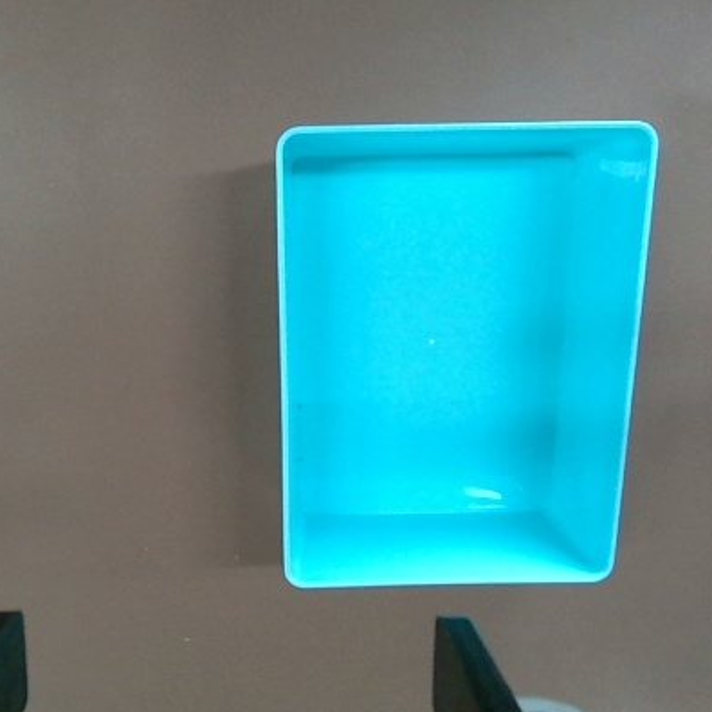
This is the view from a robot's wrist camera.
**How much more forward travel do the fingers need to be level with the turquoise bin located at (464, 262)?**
0.399 m

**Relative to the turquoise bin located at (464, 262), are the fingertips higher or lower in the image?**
lower

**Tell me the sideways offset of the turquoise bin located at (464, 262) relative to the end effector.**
0.158 m right

